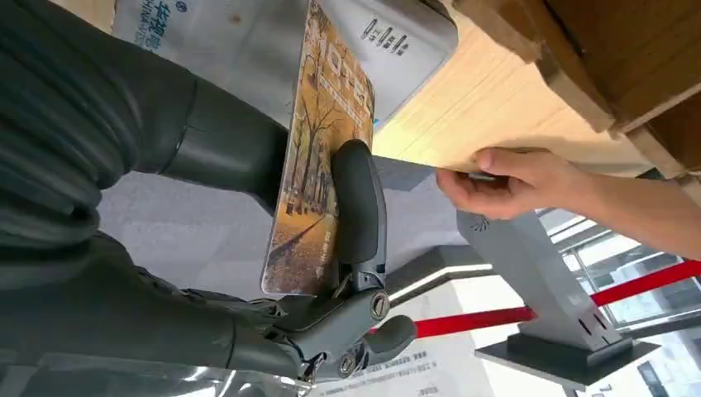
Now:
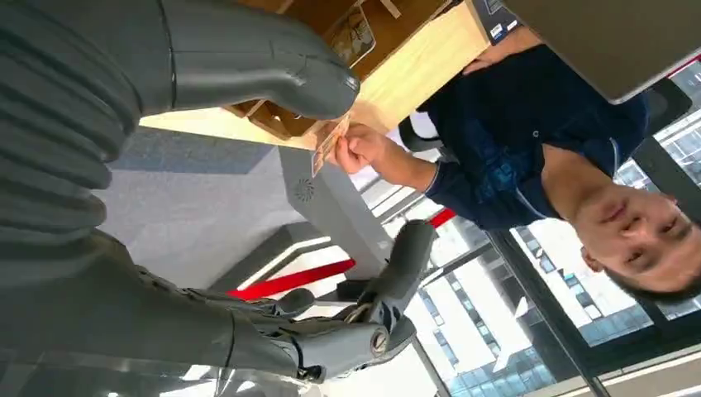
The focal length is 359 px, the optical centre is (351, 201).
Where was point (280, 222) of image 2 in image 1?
[435, 243]
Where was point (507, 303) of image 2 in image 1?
out of view
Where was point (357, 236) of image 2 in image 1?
[542, 281]
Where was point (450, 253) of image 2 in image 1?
[646, 313]
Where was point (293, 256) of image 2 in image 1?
[441, 281]
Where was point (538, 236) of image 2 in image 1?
out of view
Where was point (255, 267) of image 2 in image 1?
[402, 284]
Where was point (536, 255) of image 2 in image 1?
out of view
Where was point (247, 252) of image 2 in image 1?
[395, 267]
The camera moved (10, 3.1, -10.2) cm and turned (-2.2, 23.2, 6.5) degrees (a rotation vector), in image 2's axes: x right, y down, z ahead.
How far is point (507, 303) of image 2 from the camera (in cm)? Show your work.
Same point in image 1: out of view, so can't triangulate
Estimated depth ≈ 338.5 cm
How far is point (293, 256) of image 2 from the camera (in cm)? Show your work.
Same point in image 1: (441, 281)
Lens distortion: small
Without the rotation = (441, 281) rotated by (2.2, -23.2, -6.5) degrees = (301, 263)
Shift in x = 301 − 293 = 8 px, too small to triangulate
Estimated depth ≈ 312.6 cm
